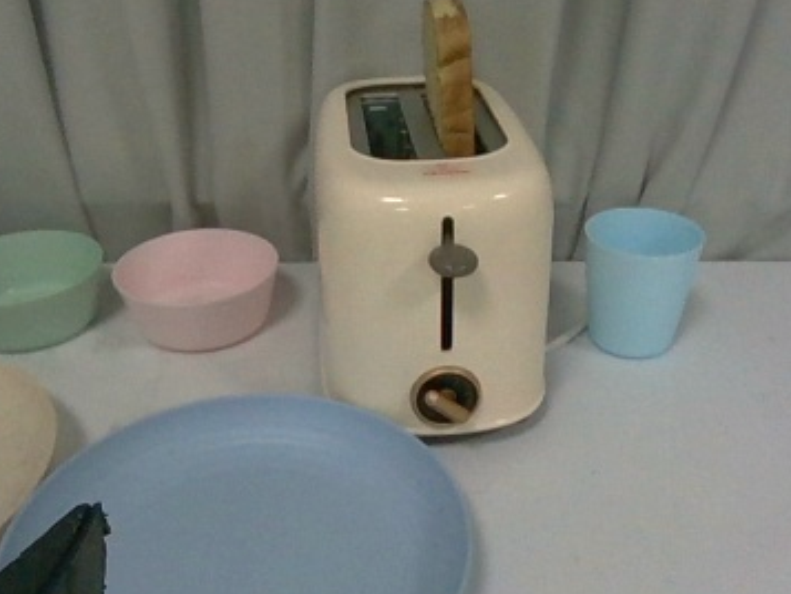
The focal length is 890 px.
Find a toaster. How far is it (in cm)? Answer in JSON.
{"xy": [433, 240], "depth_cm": 44.7}
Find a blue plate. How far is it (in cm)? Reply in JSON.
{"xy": [291, 546], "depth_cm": 44.4}
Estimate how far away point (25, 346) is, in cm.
60.8
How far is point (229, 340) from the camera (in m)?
0.611
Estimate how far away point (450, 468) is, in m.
0.504
